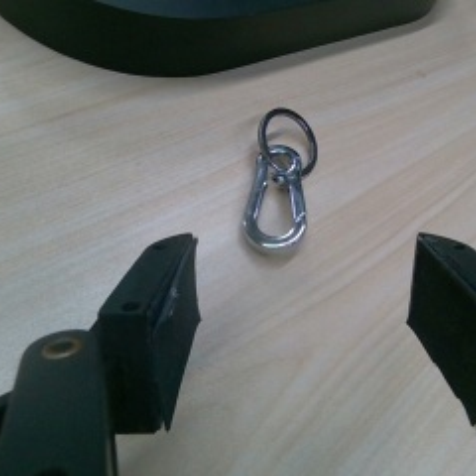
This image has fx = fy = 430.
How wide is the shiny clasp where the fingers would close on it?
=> 2.2cm
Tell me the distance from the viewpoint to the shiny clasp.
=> 15.6cm
